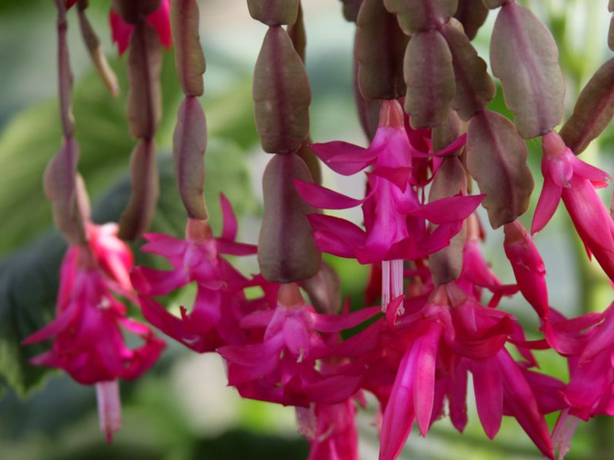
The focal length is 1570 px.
true length of the pink flower near (98, 322)	0.068 meters
true length of the purple-tinged cactus segment near (286, 224)	0.035 meters
the pink flower near (98, 322) width, estimated	0.038 meters
the pointed petal near (488, 395) aperture needed	0.007 meters
Distance (the purple-tinged cactus segment near (286, 224), the pink flower near (98, 322))	0.088 meters
